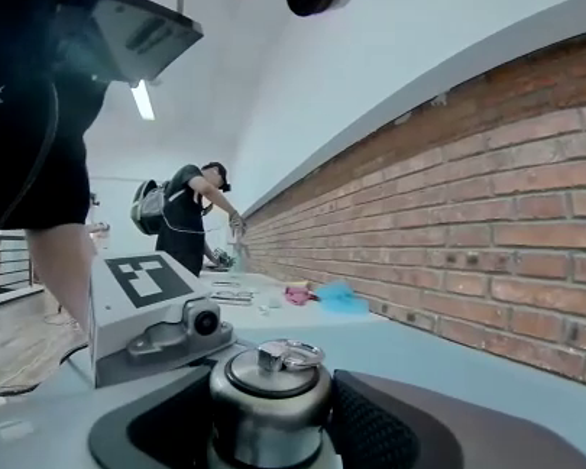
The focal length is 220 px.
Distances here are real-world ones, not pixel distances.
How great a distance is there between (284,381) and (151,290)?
0.402 ft

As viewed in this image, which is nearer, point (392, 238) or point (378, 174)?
point (392, 238)

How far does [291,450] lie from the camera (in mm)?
62

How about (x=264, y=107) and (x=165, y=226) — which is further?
(x=264, y=107)

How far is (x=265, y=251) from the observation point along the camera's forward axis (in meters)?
2.04

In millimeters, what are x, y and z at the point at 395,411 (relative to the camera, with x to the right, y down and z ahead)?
(33, 53, 51)

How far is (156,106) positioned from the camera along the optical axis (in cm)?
281.4

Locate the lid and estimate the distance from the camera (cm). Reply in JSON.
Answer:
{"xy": [269, 406], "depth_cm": 6.3}

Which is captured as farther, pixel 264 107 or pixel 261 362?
pixel 264 107

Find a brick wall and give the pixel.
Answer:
(566, 196)

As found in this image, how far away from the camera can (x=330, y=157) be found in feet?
3.33

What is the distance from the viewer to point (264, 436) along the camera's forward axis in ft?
0.20

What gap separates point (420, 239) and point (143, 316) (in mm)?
668

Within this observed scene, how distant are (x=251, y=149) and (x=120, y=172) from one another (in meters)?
2.64

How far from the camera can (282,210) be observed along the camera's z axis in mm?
1673

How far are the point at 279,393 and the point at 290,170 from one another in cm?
123.1

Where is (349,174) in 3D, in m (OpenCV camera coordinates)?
(0.240, -0.258, 0.938)

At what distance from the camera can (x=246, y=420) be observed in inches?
2.40

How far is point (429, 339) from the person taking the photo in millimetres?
470
